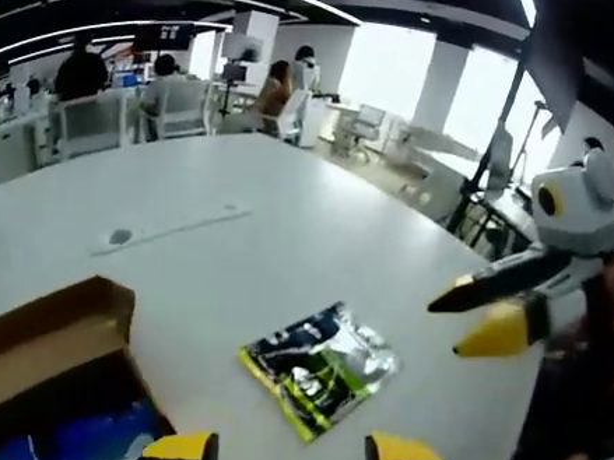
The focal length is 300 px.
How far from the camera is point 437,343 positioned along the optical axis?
0.357 metres

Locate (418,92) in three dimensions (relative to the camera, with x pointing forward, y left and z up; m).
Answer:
(4.180, -1.786, 2.305)

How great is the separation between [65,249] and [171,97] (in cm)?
225.2

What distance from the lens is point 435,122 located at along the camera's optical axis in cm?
414.3

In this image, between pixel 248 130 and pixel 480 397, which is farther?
pixel 248 130

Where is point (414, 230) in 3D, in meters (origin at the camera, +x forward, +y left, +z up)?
(0.668, -0.254, 0.008)

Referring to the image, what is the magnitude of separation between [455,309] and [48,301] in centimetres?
40.7

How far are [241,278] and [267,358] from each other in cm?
13.3

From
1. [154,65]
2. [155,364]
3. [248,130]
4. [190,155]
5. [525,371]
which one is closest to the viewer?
[155,364]

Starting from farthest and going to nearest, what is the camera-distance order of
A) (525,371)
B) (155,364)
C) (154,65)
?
(154,65) → (525,371) → (155,364)

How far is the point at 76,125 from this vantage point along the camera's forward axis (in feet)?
4.573

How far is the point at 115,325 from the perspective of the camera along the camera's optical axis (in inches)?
8.27

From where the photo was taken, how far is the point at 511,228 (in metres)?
0.715

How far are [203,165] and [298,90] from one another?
8.641ft

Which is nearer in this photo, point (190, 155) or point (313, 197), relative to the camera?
point (313, 197)

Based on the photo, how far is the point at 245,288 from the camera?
1.208ft

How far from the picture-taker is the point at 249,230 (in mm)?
498

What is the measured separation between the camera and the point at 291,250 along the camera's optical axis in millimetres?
468

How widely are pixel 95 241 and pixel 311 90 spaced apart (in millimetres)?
3515

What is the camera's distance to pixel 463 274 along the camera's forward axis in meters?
0.548

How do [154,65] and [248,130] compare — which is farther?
[248,130]

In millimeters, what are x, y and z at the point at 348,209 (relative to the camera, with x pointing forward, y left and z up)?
(668, -95, 49)

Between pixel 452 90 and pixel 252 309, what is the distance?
485.8 centimetres
